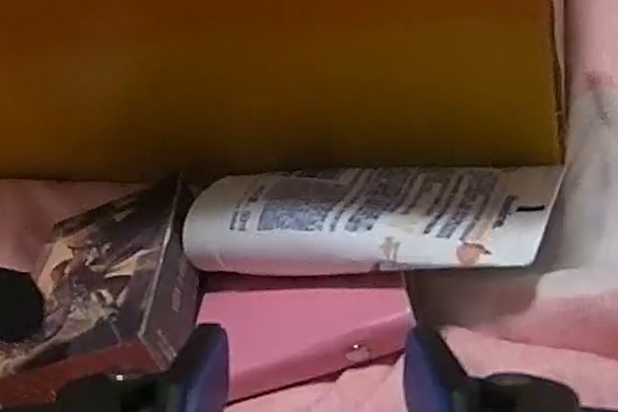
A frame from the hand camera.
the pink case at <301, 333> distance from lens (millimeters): 212
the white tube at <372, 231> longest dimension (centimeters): 11.4
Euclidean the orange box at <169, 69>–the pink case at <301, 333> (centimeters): 8.9
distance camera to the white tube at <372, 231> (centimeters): 21.2
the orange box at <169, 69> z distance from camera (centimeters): 23.0
